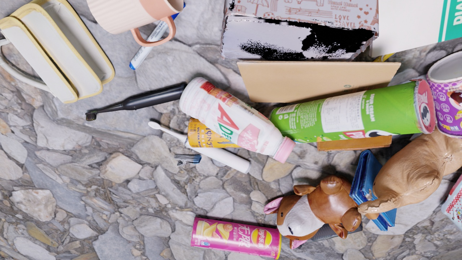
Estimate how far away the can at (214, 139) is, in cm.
60.4
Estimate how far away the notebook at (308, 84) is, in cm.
49.8
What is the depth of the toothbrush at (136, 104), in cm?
60.3
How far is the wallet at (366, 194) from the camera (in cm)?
64.0
